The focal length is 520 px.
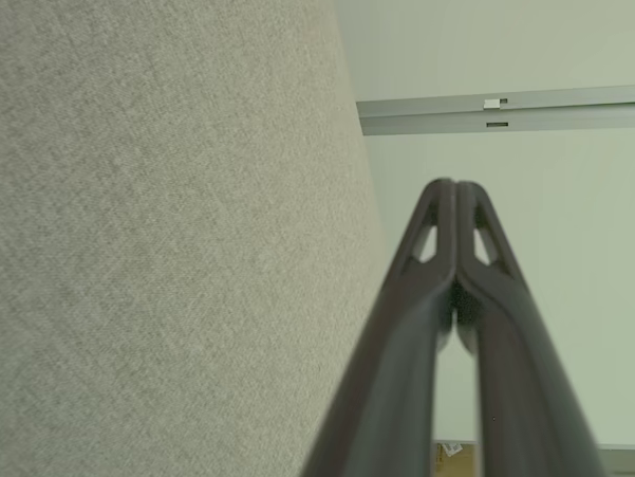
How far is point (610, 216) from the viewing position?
0.739m

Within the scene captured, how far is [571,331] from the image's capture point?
3.036 ft

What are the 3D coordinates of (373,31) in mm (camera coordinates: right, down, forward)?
(67, -261, 634)

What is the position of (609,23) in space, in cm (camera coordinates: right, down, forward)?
(33.7, -25.0, 52.9)

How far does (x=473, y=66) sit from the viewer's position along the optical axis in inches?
24.74

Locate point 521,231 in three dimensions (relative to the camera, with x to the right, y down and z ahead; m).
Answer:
(0.330, -0.008, 0.809)

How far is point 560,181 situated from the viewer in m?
0.725

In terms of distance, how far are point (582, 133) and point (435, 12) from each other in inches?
10.69

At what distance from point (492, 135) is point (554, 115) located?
9.2 cm

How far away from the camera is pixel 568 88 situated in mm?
609

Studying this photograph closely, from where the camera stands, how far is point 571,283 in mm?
850

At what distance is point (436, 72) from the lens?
0.653m

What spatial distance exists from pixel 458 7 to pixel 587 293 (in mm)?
562

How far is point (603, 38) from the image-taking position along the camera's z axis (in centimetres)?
54.5

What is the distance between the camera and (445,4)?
0.577 m

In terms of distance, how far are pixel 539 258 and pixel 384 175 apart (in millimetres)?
302
